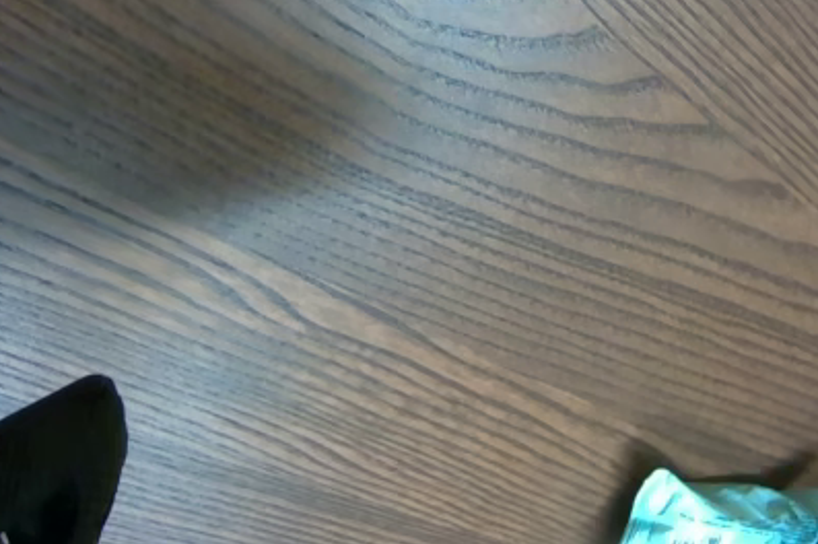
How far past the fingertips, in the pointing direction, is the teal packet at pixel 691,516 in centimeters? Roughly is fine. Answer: 14
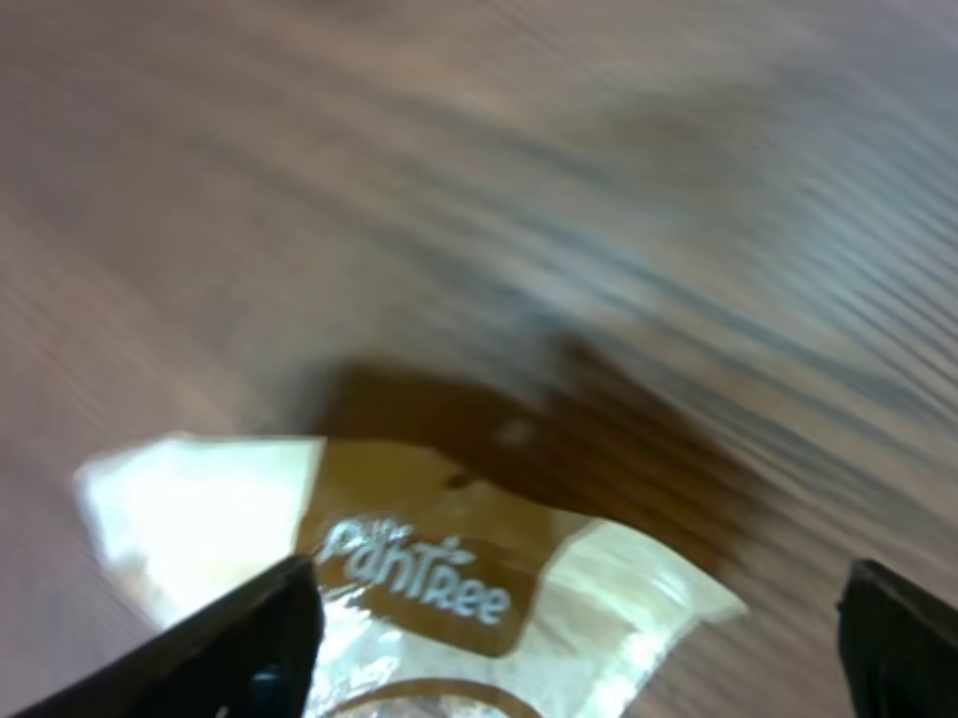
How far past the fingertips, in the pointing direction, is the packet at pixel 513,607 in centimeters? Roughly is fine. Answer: 5
